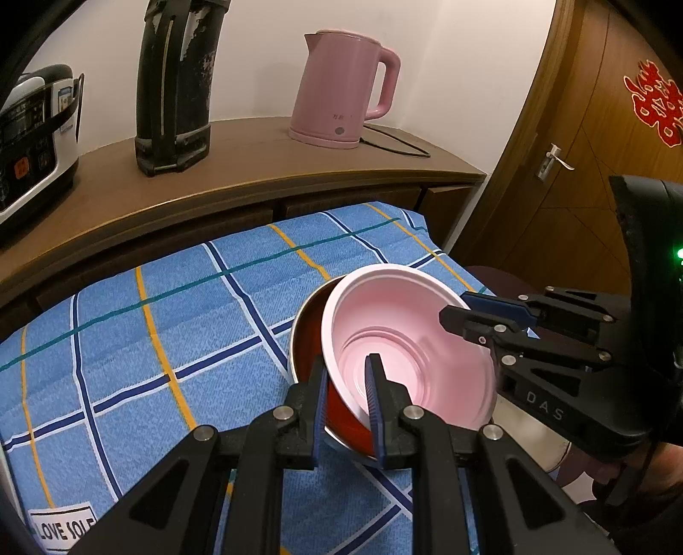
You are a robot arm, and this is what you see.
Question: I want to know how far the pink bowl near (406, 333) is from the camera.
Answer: 18.3 centimeters

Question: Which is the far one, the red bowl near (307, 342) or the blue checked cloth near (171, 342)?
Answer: The blue checked cloth

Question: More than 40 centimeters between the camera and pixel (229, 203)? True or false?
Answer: False

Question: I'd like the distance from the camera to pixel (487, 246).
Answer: 90.5 centimeters

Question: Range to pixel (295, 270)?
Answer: 24.6 centimeters

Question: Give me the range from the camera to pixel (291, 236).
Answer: 28.2 centimeters

